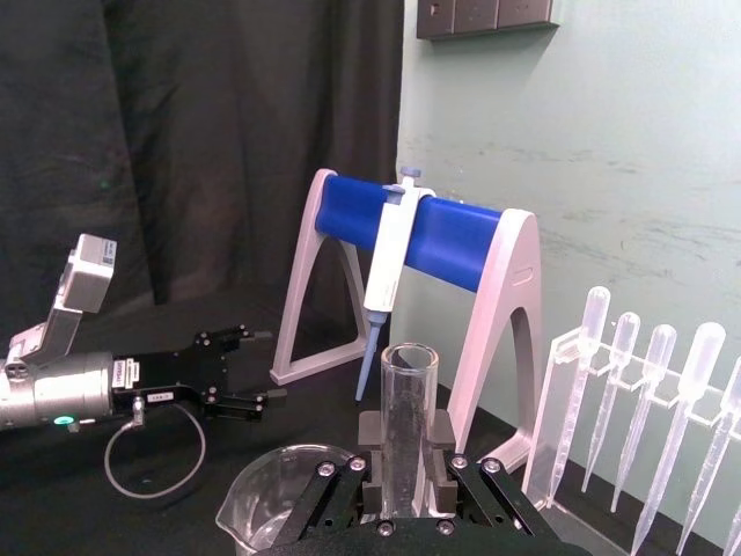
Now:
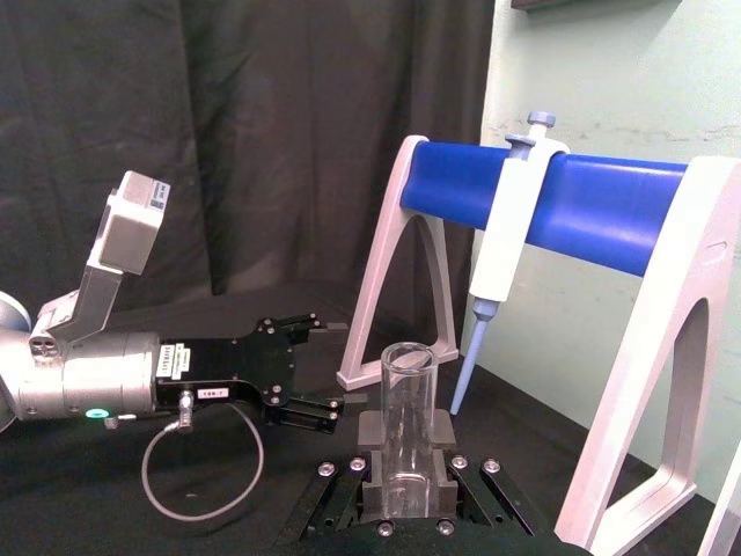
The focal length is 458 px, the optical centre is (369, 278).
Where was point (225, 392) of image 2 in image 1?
[170, 395]
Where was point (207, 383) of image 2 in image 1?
[155, 390]
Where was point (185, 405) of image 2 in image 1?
[138, 408]
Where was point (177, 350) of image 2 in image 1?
[128, 364]
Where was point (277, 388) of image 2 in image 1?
[212, 389]
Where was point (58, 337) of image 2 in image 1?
[29, 362]
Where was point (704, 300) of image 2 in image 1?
[521, 308]
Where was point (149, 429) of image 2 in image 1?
[108, 429]
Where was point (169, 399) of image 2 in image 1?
[124, 404]
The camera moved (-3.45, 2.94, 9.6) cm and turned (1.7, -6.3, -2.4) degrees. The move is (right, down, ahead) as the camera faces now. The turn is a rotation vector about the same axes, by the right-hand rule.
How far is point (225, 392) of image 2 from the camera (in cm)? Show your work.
Same point in image 1: (170, 395)
Lens distortion: small
With the camera's turn undone = (170, 395) rotated by (-1.7, 6.3, 2.4) degrees = (221, 397)
Disparity in y = 397 − 392 = 5 px, too small to triangulate
Depth ≈ 33.0 cm
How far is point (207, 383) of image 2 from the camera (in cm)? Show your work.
Same point in image 1: (155, 390)
Lens distortion: small
With the camera's turn undone = (155, 390) rotated by (-1.7, 6.3, 2.4) degrees = (208, 392)
Disparity in y = 392 − 383 = 9 px, too small to triangulate
Depth ≈ 32.2 cm
